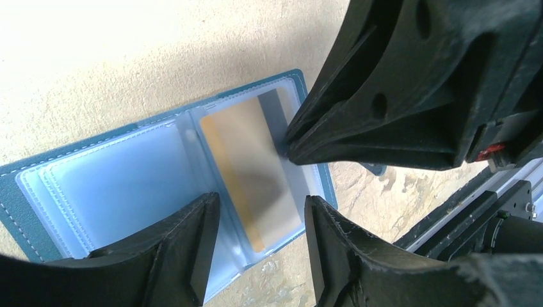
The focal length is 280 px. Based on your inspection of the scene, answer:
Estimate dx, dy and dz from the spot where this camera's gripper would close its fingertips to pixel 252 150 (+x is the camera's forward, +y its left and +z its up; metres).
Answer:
(0.013, 0.006, 0.027)

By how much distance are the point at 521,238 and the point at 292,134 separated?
0.303 metres

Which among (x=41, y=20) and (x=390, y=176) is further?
(x=390, y=176)

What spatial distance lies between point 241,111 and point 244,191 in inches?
1.83

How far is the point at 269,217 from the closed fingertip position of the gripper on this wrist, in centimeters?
2.9

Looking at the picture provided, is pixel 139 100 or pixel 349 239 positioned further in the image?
pixel 139 100

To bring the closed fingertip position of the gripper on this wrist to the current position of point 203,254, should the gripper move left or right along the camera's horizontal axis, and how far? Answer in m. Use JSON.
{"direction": "left", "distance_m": 0.024}

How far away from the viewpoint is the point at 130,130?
0.131 metres

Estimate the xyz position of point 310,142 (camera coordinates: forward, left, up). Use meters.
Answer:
(0.130, -0.017, 0.006)

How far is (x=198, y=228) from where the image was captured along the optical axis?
0.113 metres

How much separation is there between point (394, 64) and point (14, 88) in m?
0.140

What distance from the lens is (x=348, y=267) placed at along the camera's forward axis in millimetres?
70

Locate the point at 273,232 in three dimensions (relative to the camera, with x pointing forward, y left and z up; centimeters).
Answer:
(17.6, 0.1, -5.0)

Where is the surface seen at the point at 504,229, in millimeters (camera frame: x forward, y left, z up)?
(306, -258, -84)

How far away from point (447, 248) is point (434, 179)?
79 millimetres

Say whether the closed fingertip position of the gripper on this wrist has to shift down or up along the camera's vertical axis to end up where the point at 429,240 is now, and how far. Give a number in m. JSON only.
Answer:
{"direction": "down", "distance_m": 0.063}

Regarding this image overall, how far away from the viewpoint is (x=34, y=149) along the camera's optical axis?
0.374 ft

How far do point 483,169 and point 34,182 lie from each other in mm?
405

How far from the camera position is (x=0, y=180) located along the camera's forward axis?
4.30 inches

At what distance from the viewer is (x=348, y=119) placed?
0.329 feet

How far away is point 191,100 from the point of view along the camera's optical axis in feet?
0.473

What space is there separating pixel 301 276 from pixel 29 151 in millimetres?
171

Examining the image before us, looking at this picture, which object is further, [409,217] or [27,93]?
[409,217]

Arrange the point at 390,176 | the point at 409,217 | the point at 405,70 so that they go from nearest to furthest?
the point at 405,70 → the point at 390,176 → the point at 409,217

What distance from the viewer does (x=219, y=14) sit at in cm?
14.7

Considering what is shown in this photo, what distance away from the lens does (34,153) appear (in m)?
0.114

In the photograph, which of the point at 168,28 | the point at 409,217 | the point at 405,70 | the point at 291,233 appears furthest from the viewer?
the point at 409,217
